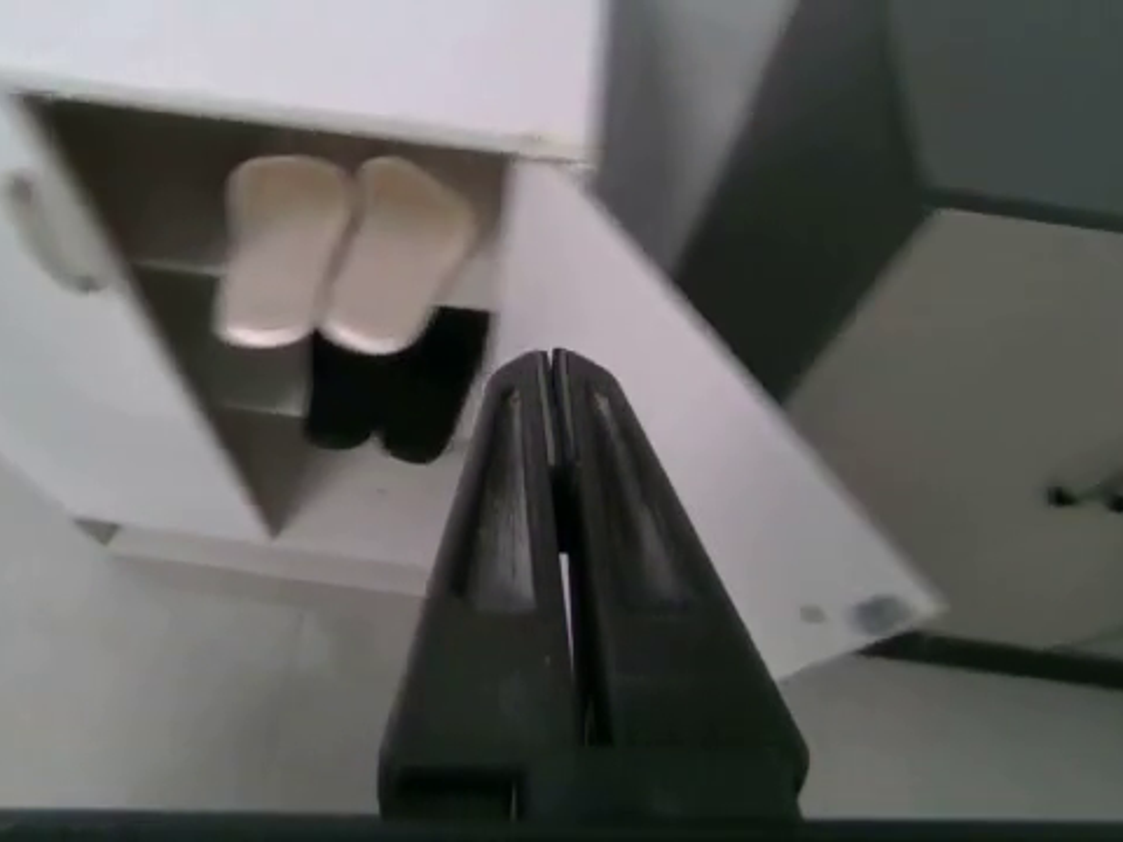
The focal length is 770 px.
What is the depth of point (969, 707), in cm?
111.8
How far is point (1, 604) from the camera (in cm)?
111.6
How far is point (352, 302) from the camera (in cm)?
60.7
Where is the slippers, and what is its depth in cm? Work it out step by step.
Position in the image: (389, 263)
Edges: (350, 247), (455, 273)
Apparent span = √((455 - 350)² + (273 - 247)²) = 108 px
Physical span ≈ 8.7 cm
Distance = focal length · physical span / apparent span = 770 · 8.7 / 108 = 62.0 cm
